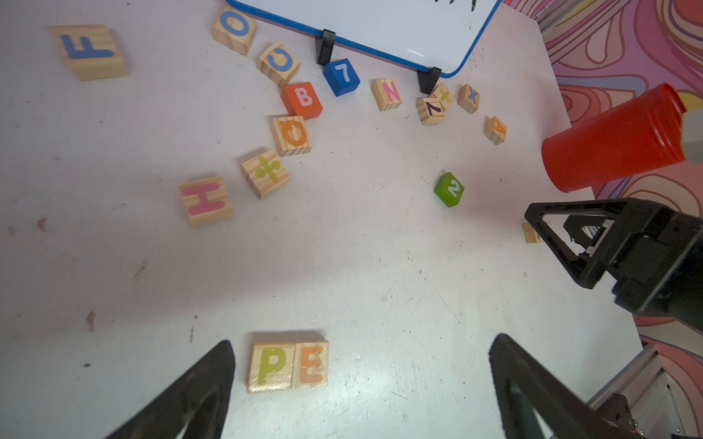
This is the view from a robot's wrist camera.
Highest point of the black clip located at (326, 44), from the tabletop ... 28 mm
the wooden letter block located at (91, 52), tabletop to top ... 15 mm
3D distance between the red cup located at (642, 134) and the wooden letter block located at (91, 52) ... 625 mm
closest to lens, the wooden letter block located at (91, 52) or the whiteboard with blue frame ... the wooden letter block
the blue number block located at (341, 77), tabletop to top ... 15 mm
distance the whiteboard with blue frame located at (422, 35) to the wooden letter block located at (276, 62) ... 176 mm
